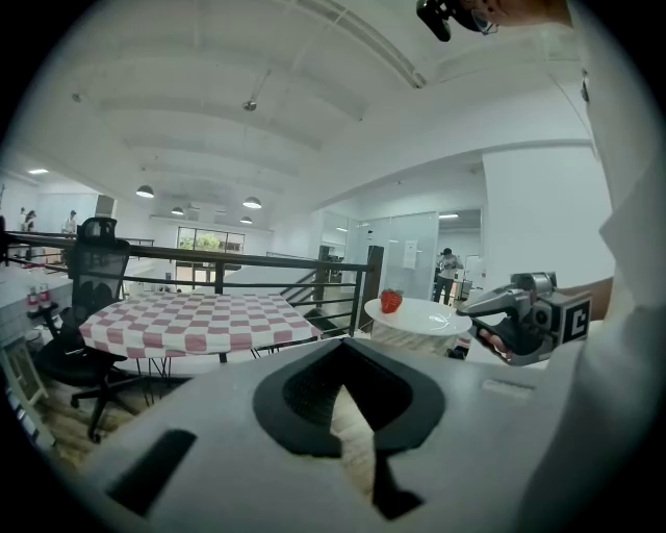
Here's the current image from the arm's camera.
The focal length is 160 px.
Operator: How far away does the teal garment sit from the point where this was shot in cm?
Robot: I don't see any teal garment in this image.
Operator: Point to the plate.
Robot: (421, 313)
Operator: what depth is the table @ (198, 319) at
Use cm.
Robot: The table @ (198, 319) sits 60 centimetres from the camera.
